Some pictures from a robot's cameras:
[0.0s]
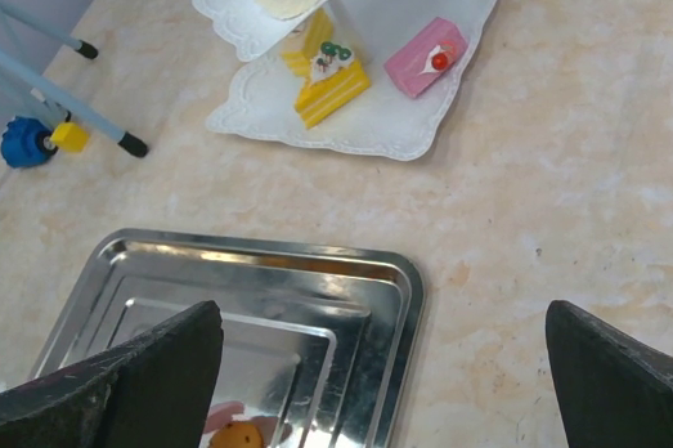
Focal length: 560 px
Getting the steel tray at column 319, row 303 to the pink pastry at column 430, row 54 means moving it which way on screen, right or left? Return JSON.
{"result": "right"}

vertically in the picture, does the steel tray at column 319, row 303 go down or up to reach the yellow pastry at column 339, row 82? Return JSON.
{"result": "up"}

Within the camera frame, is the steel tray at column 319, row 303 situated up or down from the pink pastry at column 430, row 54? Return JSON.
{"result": "down"}

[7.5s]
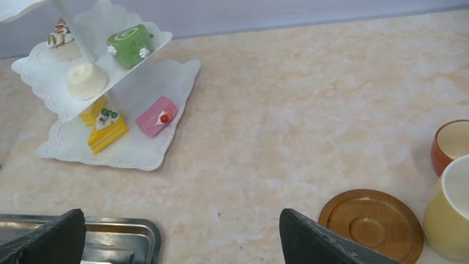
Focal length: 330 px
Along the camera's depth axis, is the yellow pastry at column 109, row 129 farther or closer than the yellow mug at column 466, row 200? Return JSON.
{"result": "farther"}

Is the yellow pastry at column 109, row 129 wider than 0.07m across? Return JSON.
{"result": false}

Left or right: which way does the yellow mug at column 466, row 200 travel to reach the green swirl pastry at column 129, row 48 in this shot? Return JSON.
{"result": "left"}

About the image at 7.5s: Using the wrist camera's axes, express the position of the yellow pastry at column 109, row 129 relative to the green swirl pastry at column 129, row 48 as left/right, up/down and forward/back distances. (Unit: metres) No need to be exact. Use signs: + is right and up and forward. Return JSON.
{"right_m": -0.05, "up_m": -0.09, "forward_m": 0.12}

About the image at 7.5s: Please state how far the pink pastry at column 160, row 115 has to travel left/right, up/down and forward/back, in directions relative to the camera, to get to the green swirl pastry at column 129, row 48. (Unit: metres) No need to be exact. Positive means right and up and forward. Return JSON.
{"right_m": -0.03, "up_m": 0.07, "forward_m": -0.10}

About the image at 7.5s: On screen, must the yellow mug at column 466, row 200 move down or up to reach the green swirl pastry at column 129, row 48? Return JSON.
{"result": "up"}

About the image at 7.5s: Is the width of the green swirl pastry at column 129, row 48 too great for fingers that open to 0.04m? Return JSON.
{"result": true}

